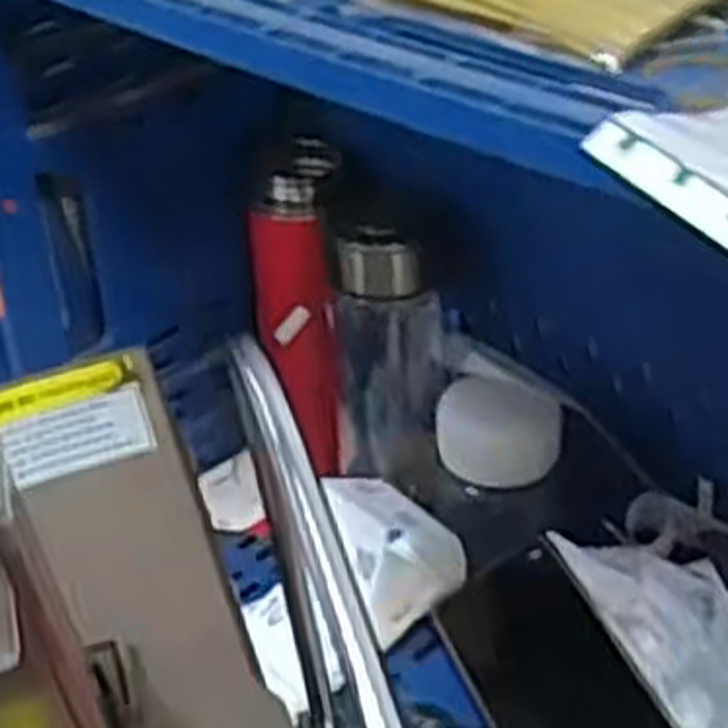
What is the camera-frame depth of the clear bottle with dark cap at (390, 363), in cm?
73.9
